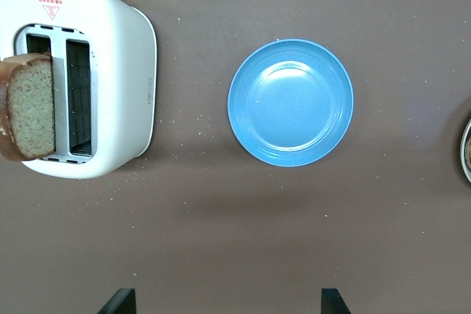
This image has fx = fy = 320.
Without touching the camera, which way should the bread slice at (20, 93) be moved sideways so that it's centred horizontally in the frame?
right
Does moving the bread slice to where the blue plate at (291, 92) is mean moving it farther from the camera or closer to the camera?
farther
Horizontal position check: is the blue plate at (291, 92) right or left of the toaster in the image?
right
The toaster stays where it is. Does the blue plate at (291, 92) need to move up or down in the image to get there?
up
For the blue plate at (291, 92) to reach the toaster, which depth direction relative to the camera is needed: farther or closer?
closer
